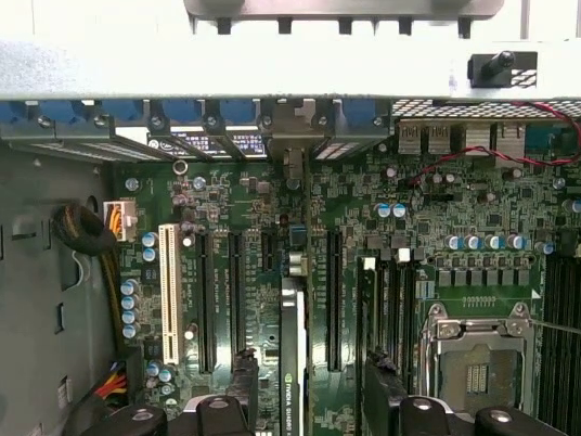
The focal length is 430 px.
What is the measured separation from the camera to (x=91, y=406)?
0.22 metres

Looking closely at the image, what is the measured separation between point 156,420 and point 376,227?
0.20 m

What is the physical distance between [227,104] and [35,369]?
148 millimetres

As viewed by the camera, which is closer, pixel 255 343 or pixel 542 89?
pixel 542 89

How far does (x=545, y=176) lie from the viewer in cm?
27.3

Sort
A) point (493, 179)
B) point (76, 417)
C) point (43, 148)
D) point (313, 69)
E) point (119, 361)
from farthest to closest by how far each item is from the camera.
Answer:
point (493, 179) → point (119, 361) → point (76, 417) → point (43, 148) → point (313, 69)

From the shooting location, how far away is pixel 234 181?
268mm

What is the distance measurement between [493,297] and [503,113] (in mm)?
120

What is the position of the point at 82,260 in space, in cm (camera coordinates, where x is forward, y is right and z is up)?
(22.4, -11.0, -2.3)

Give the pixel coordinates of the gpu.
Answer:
(293, 379)

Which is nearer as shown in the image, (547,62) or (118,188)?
(547,62)

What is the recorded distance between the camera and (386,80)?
0.388 ft

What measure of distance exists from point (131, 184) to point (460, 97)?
0.21m

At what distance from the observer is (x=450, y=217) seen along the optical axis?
27.2 cm

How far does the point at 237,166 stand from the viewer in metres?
0.27

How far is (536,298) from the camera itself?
276 millimetres

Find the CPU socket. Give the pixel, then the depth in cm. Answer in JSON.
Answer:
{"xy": [477, 368], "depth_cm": 27.5}

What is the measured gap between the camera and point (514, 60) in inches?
4.58

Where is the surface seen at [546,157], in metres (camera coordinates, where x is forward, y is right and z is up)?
(0.272, 0.164, 0.038)
